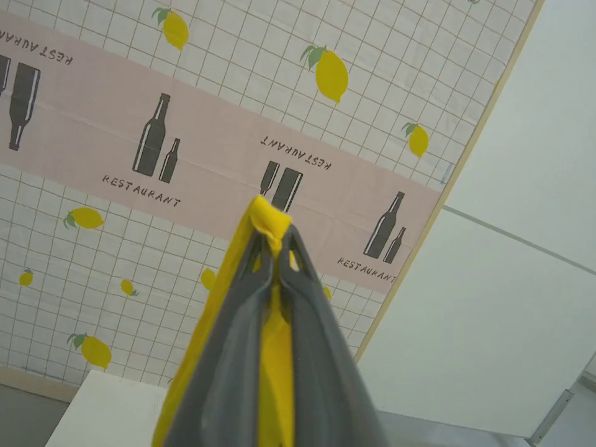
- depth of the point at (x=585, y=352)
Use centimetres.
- That's 135.3 centimetres.
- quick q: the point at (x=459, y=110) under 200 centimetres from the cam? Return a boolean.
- true
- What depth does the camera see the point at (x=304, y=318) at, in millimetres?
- Its depth is about 72 millimetres.
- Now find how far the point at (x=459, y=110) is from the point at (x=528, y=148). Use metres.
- approx 0.440 metres
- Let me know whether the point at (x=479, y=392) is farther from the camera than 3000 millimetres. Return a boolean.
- false
